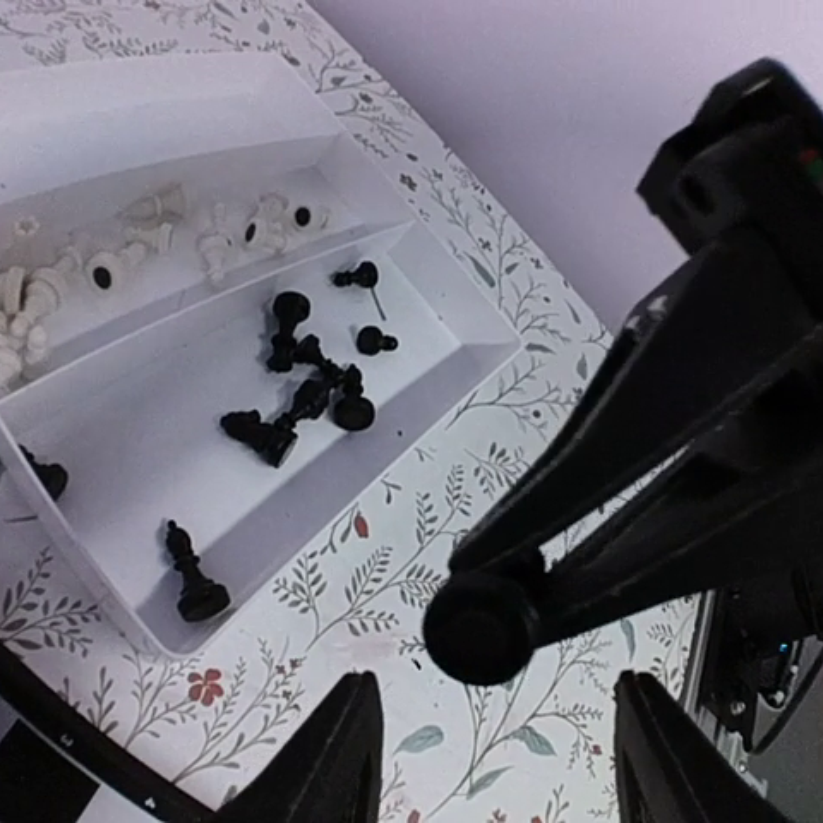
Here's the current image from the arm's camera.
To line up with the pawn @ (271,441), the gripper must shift left.
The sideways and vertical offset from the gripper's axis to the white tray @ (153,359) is 5.7 inches to the left and 0.4 inches up.
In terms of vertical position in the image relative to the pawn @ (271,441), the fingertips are further down.
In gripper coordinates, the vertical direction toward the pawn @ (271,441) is down.
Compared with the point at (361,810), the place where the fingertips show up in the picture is higher.
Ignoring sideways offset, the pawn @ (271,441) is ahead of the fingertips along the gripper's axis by 5.4 inches.
